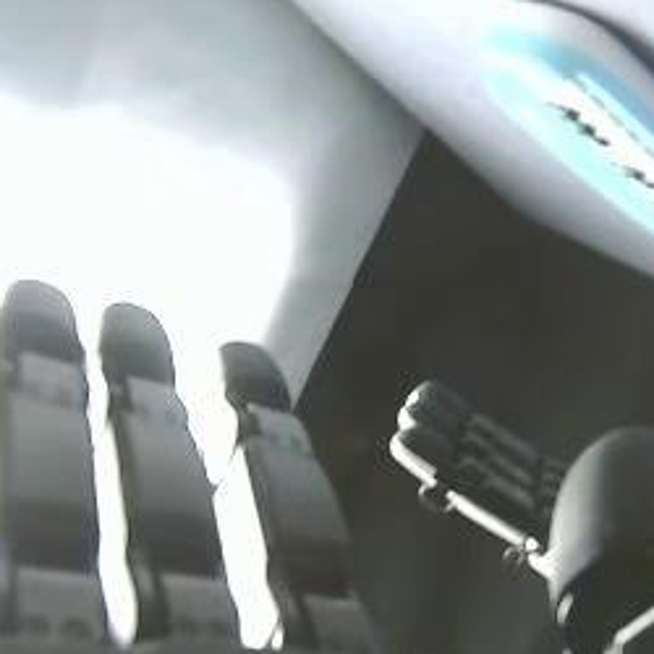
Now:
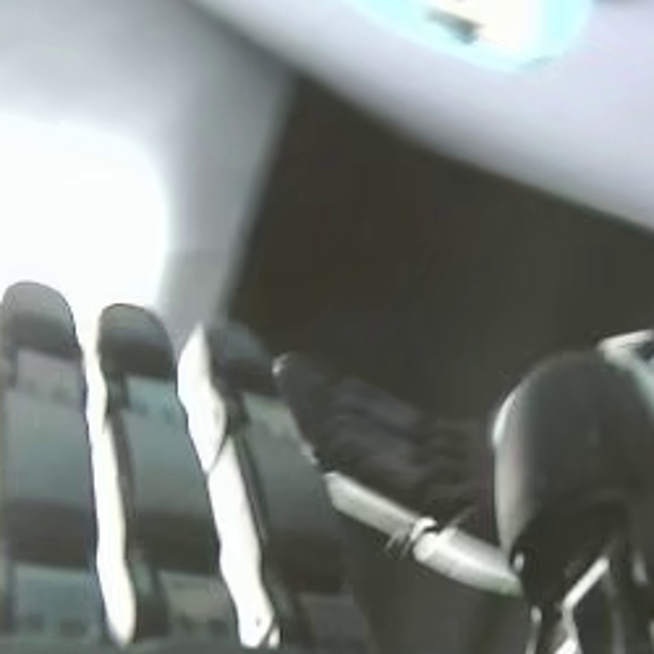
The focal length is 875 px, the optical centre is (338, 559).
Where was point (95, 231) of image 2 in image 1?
[231, 248]
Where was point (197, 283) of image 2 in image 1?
[309, 311]
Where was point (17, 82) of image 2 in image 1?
[189, 107]
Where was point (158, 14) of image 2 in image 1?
[317, 67]
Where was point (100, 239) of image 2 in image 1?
[234, 255]
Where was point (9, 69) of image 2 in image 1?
[185, 94]
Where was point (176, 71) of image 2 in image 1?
[324, 119]
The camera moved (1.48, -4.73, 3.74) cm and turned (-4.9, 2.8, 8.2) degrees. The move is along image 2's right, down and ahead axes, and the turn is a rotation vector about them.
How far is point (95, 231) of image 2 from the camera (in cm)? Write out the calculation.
In image 1: (231, 248)
Lens distortion: small
Corrected for the turn = (231, 248) rotated by (4.9, -2.8, -8.2) degrees = (132, 181)
Parallax in y = 181 - 231 = -50 px
Pixels from centre = 181 - 559 = -378 px
Depth = (focal length × move down - pixels from centre × move ahead) / parallax = (875 × (-4.73) - (-378) × 3.74) / (-50) = (-4138.75 - (-1413.72)) / (-50) = -2725.03 / (-50) = 54.5 cm
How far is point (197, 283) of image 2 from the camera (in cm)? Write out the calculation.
In image 1: (309, 311)
Lens distortion: small
Corrected for the turn = (309, 311) rotated by (4.9, -2.8, -8.2) degrees = (223, 237)
Parallax in y = 237 - 283 = -46 px
Pixels from centre = 237 - 559 = -322 px
Depth = (focal length × move down - pixels from centre × move ahead) / parallax = (875 × (-4.73) - (-322) × 3.74) / (-46) = (-4138.75 - (-1204.28)) / (-46) = -2934.47 / (-46) = 63.8 cm
